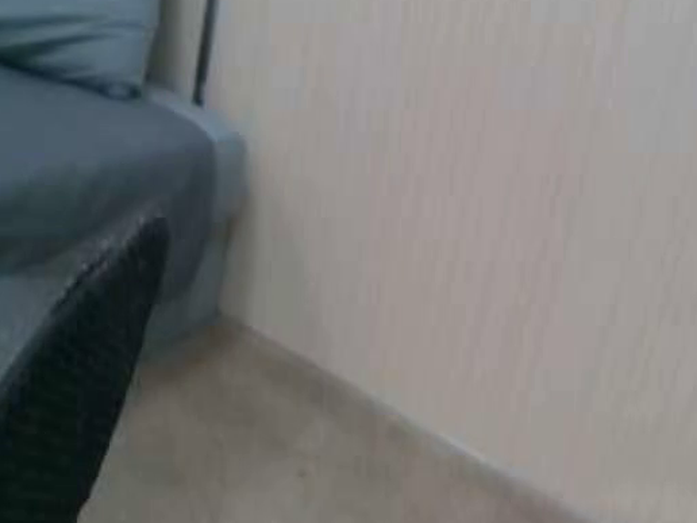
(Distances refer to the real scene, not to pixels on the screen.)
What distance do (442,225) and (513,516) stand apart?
35.9cm

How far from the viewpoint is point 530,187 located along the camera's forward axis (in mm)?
987

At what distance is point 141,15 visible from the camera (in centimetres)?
110.0

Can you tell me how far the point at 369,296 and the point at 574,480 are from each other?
403mm

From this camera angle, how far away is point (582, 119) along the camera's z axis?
3.057 feet

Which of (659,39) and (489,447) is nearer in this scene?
(659,39)

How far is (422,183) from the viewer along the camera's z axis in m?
1.063

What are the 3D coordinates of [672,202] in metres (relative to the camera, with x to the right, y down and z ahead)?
(0.458, -0.062, 0.898)

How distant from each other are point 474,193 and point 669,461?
1.381 ft

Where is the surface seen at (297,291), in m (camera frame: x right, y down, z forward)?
(-0.088, 0.039, 1.209)

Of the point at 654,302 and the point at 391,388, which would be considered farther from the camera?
the point at 391,388

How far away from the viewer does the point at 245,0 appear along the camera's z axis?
1147 millimetres

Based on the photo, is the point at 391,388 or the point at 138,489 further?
the point at 391,388

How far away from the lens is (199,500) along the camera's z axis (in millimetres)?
881

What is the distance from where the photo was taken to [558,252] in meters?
0.986

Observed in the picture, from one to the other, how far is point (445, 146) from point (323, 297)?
0.309m

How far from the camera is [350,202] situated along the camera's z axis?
1.128m

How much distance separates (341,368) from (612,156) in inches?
21.41

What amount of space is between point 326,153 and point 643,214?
516 mm

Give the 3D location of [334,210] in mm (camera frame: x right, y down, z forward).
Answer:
(-22, -67, 1146)

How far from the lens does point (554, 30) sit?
36.46 inches
